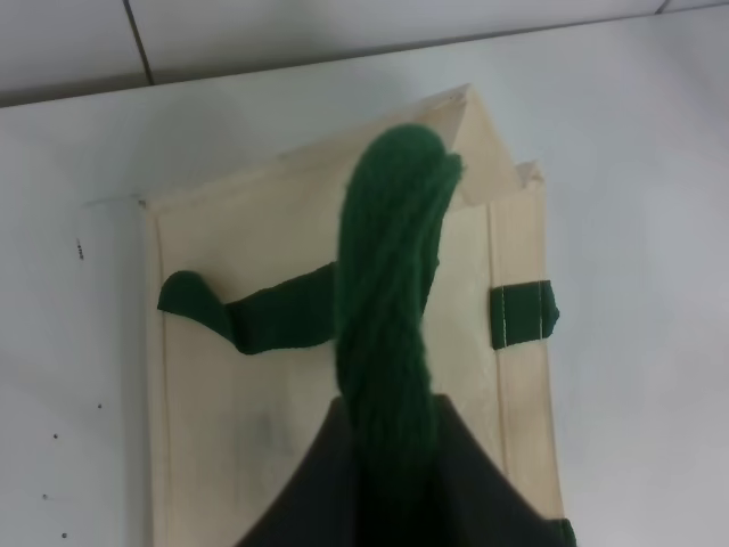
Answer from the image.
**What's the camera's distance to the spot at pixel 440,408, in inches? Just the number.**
4.4

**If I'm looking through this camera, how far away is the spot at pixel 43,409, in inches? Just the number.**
16.2

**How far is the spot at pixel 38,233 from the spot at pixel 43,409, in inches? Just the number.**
4.3

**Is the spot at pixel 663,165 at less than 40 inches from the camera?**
yes

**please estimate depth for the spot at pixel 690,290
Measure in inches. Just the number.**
18.5

